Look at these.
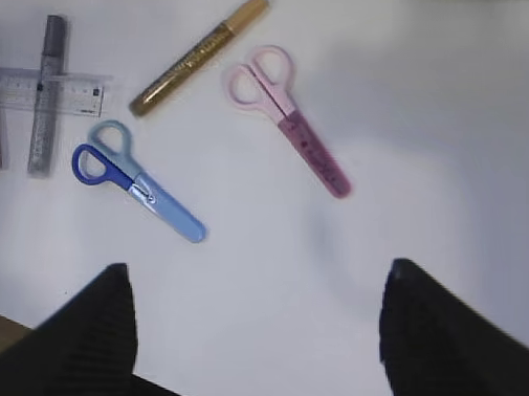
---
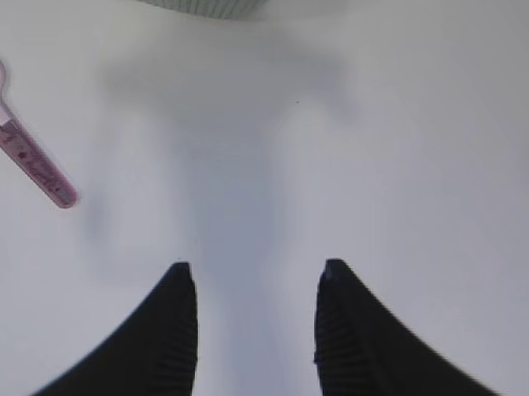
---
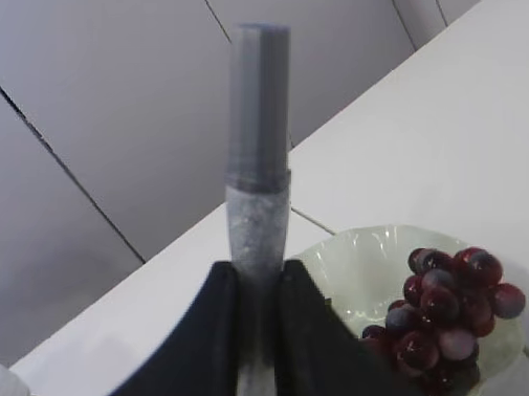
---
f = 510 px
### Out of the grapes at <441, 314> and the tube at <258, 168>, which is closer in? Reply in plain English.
Between the grapes at <441, 314> and the tube at <258, 168>, the lens is nearest to the tube.

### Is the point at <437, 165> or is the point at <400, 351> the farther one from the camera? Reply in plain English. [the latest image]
Checking the point at <437, 165> against the point at <400, 351>, the farther from the camera turns out to be the point at <437, 165>.

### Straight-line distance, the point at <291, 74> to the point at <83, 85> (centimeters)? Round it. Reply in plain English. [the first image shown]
From the point at <291, 74> to the point at <83, 85> it is 17 centimeters.

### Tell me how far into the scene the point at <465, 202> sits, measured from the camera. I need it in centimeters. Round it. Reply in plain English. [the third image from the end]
Seen from the camera, the point at <465, 202> lies at a depth of 34 centimeters.

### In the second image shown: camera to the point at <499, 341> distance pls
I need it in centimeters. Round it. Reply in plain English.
The distance from the camera to the point at <499, 341> is 41 centimeters.

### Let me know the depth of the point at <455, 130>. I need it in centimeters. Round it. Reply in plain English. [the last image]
The point at <455, 130> has a depth from the camera of 59 centimeters.

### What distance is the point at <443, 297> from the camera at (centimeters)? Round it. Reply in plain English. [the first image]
The distance between the camera and the point at <443, 297> comes out to 10 centimeters.

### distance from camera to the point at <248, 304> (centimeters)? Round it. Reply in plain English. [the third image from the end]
From the lens, the point at <248, 304> is about 38 centimeters away.

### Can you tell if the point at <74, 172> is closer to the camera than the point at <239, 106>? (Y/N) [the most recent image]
N

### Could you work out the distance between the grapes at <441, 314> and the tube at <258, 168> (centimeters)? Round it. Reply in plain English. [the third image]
distance from the grapes at <441, 314> to the tube at <258, 168> is roughly 20 centimeters

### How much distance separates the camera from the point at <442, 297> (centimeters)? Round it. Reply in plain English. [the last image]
From the lens, the point at <442, 297> is about 27 centimeters away.

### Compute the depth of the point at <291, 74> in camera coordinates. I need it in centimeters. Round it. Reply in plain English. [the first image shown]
Along the camera's viewing axis, the point at <291, 74> is 37 centimeters out.

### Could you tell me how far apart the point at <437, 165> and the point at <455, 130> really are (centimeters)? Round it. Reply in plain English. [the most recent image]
The distance of the point at <437, 165> from the point at <455, 130> is about 6 centimeters.

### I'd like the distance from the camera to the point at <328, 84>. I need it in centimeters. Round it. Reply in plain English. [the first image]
The point at <328, 84> appears at a camera distance of 36 centimeters.

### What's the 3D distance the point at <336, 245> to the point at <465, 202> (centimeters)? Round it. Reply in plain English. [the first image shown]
The actual distance between the point at <336, 245> and the point at <465, 202> is close to 9 centimeters.

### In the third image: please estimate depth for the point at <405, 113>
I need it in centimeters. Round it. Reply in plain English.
Seen from the camera, the point at <405, 113> lies at a depth of 68 centimeters.

